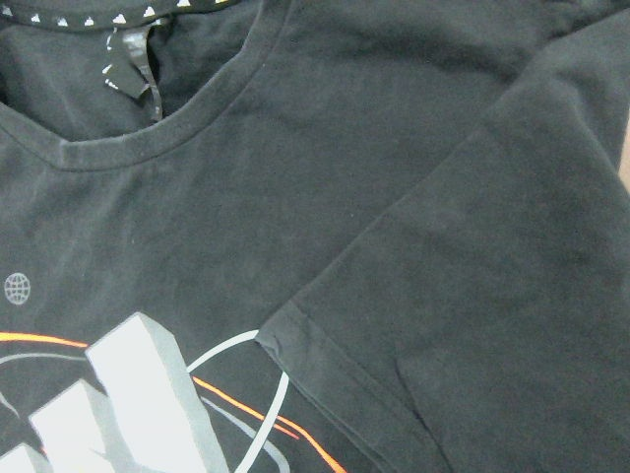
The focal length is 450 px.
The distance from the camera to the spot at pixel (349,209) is 21.1 centimeters.
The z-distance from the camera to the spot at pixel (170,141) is 23.0 centimeters.
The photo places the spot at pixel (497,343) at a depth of 17.9 centimeters.
